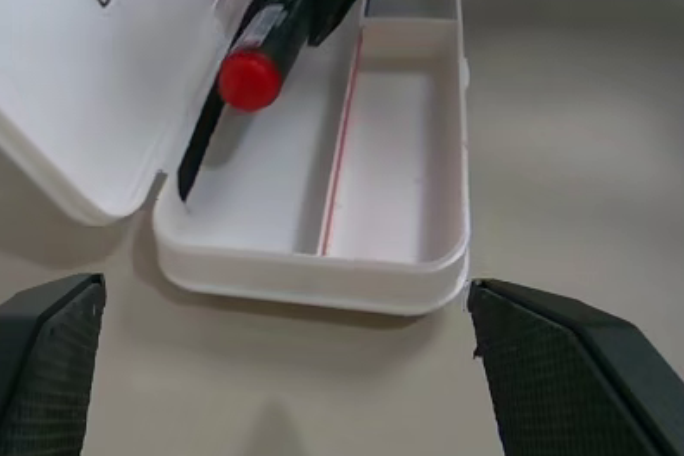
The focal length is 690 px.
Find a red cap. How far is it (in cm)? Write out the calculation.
Position in the image: (249, 82)
Edge pixels: (219, 73), (280, 88)
Apparent size = sqrt((280 - 219)^2 + (88 - 73)^2) = 63 px
Actual size: about 1.9 cm
Distance = focal length * actual size / apparent size = 690 * 1.9 / 63 = 20.8 cm
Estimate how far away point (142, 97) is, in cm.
21.4
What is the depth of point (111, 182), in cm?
18.7
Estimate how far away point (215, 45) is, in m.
0.25
